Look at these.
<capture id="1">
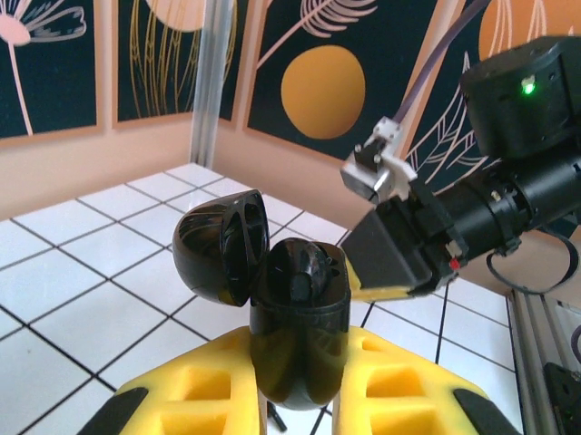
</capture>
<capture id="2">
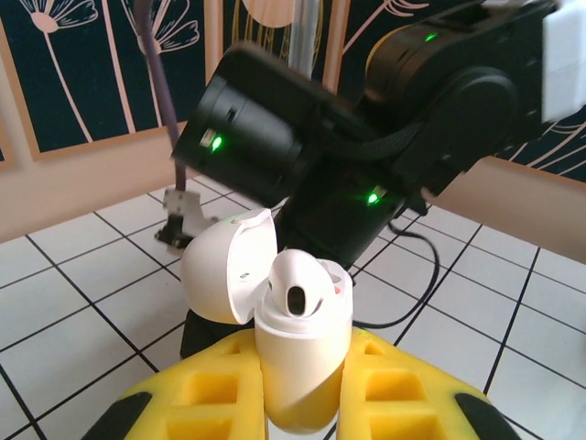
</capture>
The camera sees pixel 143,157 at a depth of 0.65 m.
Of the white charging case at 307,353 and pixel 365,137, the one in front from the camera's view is the white charging case at 307,353.
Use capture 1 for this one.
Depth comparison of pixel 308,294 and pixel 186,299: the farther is pixel 186,299.
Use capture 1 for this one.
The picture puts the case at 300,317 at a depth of 0.06 m.
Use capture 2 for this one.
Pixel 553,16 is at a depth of 0.14 m.
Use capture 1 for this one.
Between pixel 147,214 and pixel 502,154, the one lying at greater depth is pixel 147,214.
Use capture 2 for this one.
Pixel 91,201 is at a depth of 0.60 m.
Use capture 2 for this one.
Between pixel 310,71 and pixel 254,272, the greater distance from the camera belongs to pixel 310,71.
